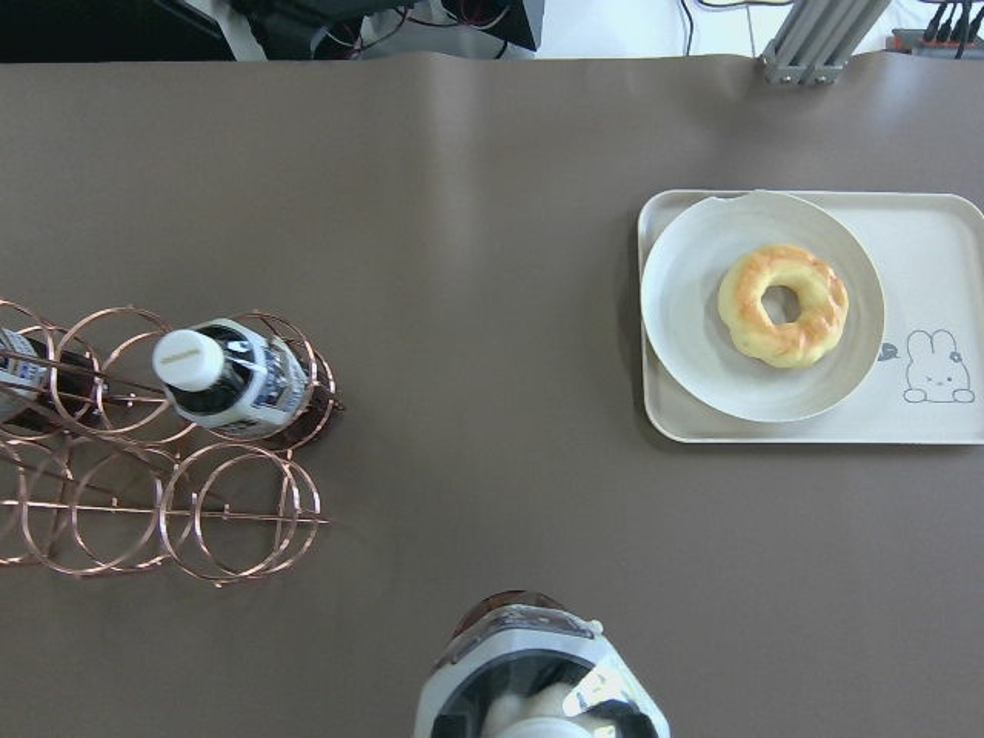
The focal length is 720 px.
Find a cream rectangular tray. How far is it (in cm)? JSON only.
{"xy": [924, 239], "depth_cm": 62.4}
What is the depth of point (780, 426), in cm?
57.8
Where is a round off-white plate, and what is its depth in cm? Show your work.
Position in the image: (698, 246)
Opposite edges: (641, 306), (883, 306)
Size in pixels = 883 - 641 = 242 px
True size ≈ 19.9 cm
Distance = focal length · true size / size in pixels = 720 · 19.9 / 242 = 59.2 cm
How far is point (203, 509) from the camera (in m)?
0.559
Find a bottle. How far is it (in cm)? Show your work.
Position in the image: (237, 383)
Opposite edges: (209, 428), (246, 328)
Size in pixels = √((246 - 209)² + (428 - 328)²) = 107 px
True size ≈ 6.0 cm
Distance = focal length · true size / size in pixels = 720 · 6.0 / 107 = 40.4 cm
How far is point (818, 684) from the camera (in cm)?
53.3
